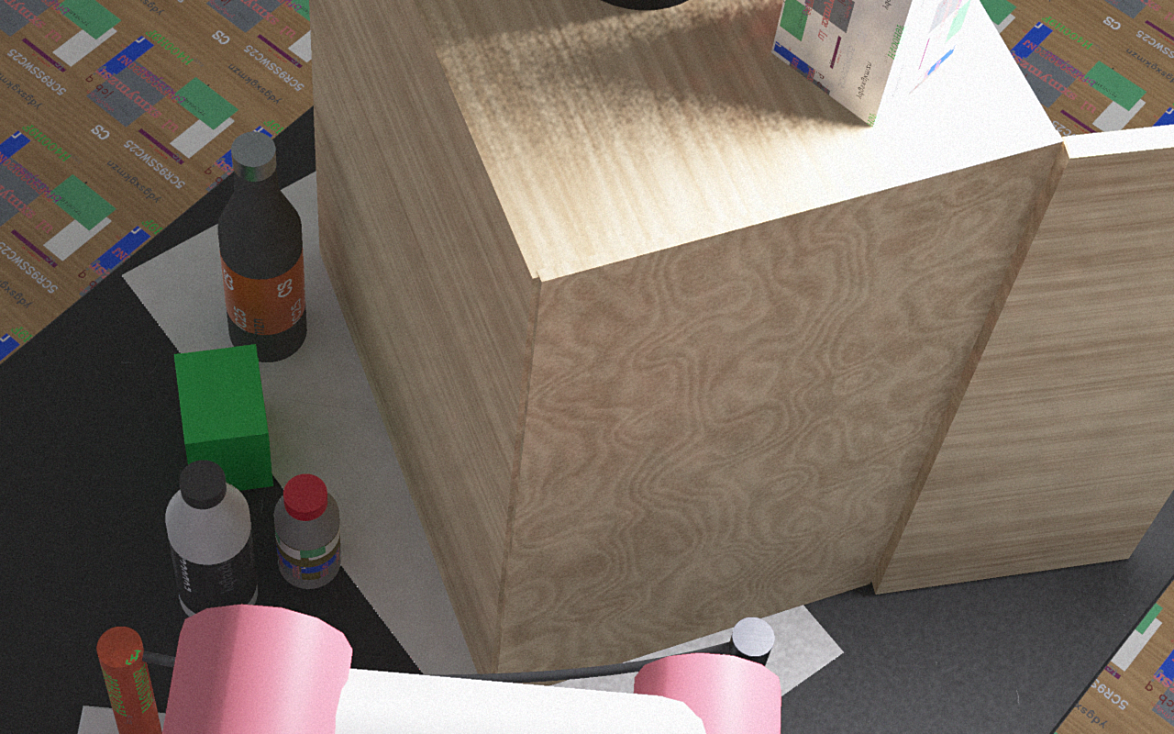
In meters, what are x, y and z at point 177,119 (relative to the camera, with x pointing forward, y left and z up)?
(2.943, 0.548, 0.331)

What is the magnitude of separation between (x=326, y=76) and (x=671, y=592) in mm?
423

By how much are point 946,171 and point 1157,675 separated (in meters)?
1.633

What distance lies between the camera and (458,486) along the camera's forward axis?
144.0 centimetres

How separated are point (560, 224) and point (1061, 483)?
1.796 feet

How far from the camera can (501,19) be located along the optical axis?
3.867 feet

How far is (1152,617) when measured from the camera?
2.671m

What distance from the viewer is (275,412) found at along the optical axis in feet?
5.448

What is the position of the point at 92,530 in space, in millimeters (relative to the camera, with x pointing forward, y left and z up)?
(1599, 360, -119)

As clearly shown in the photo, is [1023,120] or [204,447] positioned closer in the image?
[1023,120]

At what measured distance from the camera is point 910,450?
4.733ft

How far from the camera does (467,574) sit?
1495 millimetres

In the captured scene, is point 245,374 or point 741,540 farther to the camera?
point 245,374

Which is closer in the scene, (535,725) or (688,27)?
(535,725)

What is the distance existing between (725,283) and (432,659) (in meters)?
0.510

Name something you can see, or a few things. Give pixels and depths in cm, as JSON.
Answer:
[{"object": "bottle", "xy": [261, 255], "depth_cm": 156.2}]

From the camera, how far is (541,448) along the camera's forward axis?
124.5 cm

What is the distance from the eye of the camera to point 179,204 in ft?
9.423
